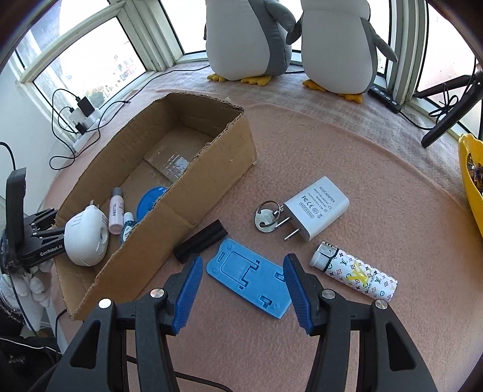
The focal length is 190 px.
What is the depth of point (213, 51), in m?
0.265
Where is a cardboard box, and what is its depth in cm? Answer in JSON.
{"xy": [192, 140], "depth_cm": 23.3}
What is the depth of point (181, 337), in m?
0.135
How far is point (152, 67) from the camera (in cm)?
48.2
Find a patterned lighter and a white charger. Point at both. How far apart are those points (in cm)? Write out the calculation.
Patterned lighter: pixel (356, 274), depth ≈ 11.9 cm
White charger: pixel (321, 203), depth ≈ 13.9 cm
Difference across the image ≈ 6.1 cm
Depth difference = 13.9 − 11.9 = 2.0 cm
Distance = √(difference across the image² + depth difference²) = √(6.1² + 2.0²) = 6.4 cm
